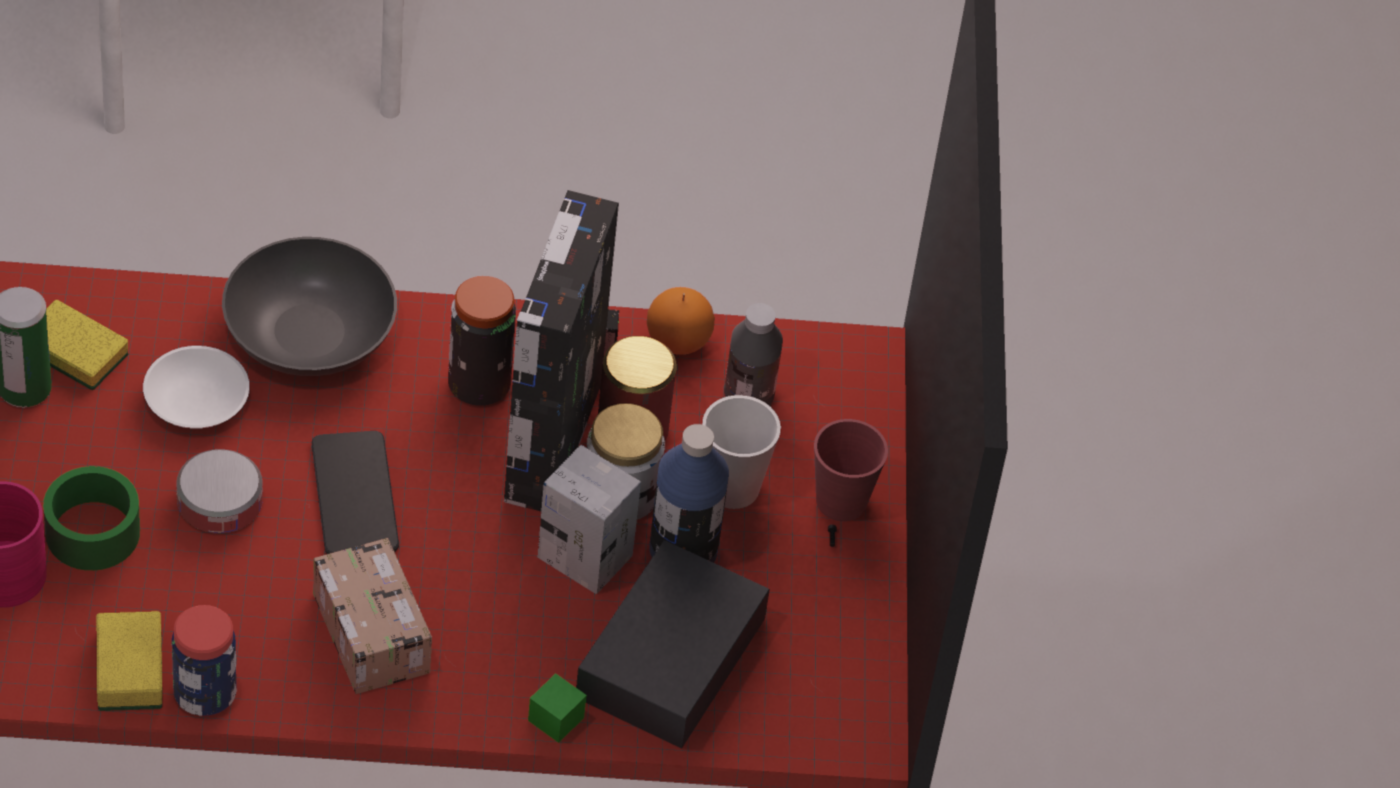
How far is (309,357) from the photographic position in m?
4.116

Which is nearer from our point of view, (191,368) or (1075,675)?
(191,368)

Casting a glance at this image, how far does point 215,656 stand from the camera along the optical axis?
3760mm

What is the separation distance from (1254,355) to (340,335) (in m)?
1.701

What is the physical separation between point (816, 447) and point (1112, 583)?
124.9cm

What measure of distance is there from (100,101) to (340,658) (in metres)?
1.839

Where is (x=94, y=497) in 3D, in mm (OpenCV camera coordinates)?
(-602, 103, 3975)

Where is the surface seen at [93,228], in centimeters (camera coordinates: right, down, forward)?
(-81.7, -22.3, 538.8)

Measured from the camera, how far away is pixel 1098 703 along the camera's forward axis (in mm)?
5032

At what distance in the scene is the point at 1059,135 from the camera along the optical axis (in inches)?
222.19

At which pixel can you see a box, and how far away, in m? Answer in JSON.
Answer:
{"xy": [560, 346], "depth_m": 3.816}

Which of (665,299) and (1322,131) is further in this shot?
(1322,131)

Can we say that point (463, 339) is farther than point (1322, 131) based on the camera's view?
No

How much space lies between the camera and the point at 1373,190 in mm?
5627

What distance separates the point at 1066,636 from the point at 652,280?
2.535 ft

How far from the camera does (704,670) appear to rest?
385.1 cm

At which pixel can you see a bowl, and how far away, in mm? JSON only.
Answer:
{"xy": [309, 305], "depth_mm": 4160}

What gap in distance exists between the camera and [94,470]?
3.947 m

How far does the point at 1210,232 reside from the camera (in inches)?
218.54
